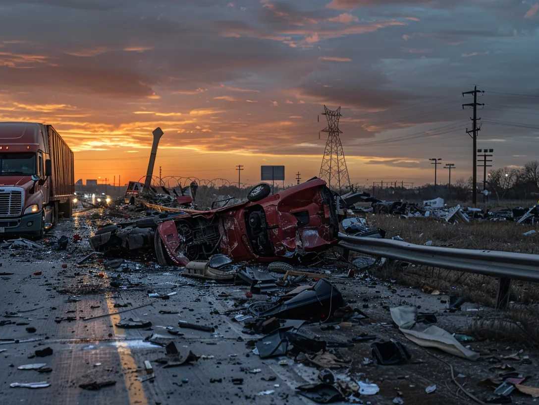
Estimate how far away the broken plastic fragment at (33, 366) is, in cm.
472.7
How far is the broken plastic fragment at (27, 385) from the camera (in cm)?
427.7
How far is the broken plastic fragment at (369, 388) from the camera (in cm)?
419.5
